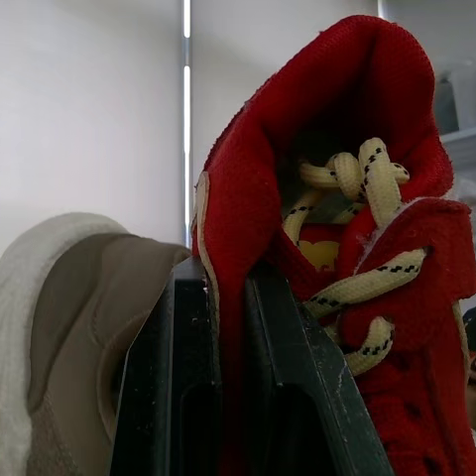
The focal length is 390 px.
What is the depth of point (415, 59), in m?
0.088
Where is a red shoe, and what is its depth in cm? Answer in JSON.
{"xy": [358, 84], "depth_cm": 9.4}
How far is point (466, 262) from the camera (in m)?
0.078
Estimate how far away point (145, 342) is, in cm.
6.7
